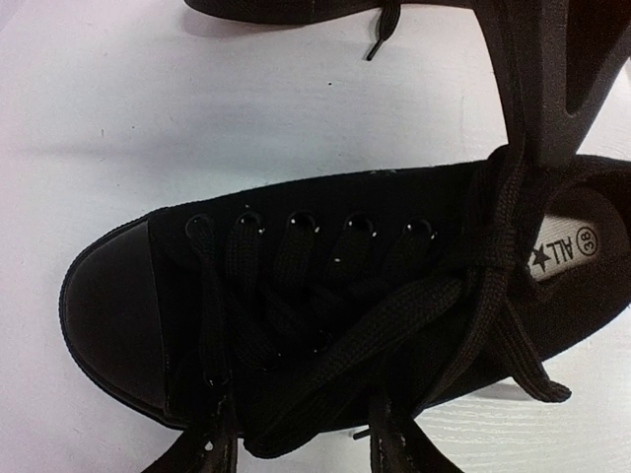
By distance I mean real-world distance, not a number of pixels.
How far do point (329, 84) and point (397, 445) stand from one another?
162 millimetres

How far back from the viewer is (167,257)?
100 mm

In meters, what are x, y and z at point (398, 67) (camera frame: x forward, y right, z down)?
(0.166, 0.051, -0.090)

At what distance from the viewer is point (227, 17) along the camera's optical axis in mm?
171

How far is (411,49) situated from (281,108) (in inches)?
3.36

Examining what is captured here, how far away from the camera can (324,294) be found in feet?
0.283

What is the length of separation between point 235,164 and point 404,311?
117mm

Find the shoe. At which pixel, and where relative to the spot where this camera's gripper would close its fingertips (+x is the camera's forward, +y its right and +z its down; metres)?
(118, 305), offset (0.005, -0.064, -0.026)

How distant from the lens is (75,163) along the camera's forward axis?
0.556ft

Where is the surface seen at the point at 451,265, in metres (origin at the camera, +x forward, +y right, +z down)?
(0.069, 0.031, 0.008)

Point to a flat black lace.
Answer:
(394, 320)

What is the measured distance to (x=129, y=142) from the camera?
168 mm

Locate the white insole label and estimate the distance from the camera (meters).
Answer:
(567, 246), 0.093 meters

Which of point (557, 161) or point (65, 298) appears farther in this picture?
point (65, 298)

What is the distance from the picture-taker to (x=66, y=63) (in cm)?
20.5

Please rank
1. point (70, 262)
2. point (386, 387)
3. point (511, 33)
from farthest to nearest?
1. point (70, 262)
2. point (386, 387)
3. point (511, 33)

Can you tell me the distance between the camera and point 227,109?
0.167 metres

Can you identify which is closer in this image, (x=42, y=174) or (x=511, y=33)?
(x=511, y=33)

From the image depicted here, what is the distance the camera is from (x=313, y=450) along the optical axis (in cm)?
11.5

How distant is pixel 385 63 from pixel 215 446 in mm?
187
